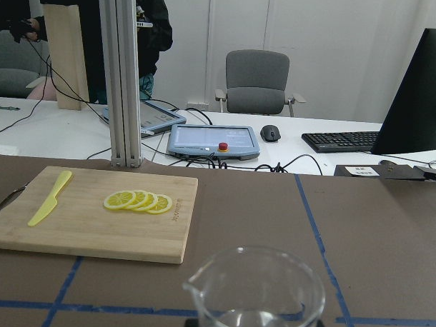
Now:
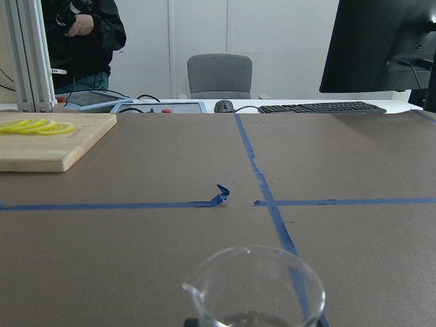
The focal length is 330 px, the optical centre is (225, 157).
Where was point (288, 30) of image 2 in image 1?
[328, 27]
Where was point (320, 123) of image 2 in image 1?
[373, 198]
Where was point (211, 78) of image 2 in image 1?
[248, 75]
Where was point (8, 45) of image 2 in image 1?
[109, 113]
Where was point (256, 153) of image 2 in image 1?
[324, 244]
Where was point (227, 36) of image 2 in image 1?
[266, 29]
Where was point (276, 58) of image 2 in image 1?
[313, 54]
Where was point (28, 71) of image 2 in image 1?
[123, 134]
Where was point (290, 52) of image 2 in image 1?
[328, 49]
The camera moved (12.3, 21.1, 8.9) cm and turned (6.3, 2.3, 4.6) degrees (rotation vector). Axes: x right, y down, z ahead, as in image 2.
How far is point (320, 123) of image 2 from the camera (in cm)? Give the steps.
In image 1: (373, 198)
Lens distortion: small
Corrected for the turn = (373, 198) rotated by (-6.3, -2.3, -4.6) degrees = (364, 223)
Disparity in y = 223 - 123 = 100 px
Pixels from centre = 223 - 157 = 66 px
Depth = (focal length * move down - pixels from centre * move ahead) / disparity = (330 * 21.1 - 66 * 8.9) / 100 = (6963 - 587.4) / 100 = 6375.6 / 100 = 63.8 cm
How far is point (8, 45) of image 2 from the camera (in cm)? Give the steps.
In image 1: (109, 113)
Lens distortion: small
Corrected for the turn = (109, 113) rotated by (-6.3, -2.3, -4.6) degrees = (93, 159)
Disparity in y = 159 - 45 = 114 px
Pixels from centre = 159 - 157 = 2 px
Depth = (focal length * move down - pixels from centre * move ahead) / disparity = (330 * 21.1 - 2 * 8.9) / 114 = (6963 - 17.8) / 114 = 6945.2 / 114 = 60.9 cm
